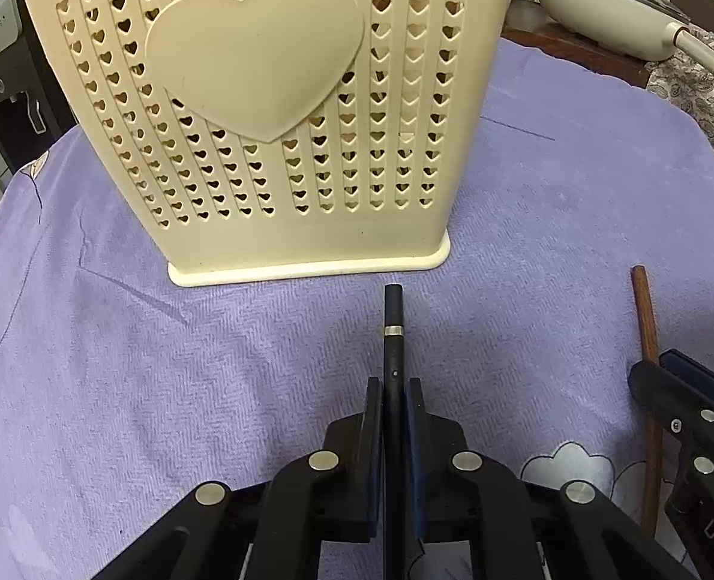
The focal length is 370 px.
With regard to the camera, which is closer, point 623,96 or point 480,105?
point 480,105

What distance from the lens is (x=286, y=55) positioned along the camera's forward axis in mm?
78

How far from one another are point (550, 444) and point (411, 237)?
9.7 centimetres

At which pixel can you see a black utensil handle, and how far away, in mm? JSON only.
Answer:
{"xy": [393, 339], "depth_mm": 134}

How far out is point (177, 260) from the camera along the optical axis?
0.150 metres

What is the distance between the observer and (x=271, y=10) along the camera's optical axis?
67 millimetres

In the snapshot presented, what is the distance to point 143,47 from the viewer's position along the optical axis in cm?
6.9

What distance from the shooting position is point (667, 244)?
0.156 meters

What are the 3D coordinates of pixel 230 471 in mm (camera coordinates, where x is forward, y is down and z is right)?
(114, 63, -46)

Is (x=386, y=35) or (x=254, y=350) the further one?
(x=254, y=350)

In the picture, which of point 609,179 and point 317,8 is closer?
point 317,8

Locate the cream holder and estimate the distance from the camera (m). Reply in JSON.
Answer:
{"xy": [284, 105], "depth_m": 0.092}

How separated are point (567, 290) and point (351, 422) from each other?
11.5 cm

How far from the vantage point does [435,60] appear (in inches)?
3.22

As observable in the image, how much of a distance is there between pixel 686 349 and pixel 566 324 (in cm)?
7.0

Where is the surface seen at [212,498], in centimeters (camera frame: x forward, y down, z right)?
(6.4, 4.3, -3.1)

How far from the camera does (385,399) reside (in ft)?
0.391

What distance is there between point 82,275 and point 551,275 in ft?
0.804

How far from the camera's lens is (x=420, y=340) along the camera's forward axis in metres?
0.140
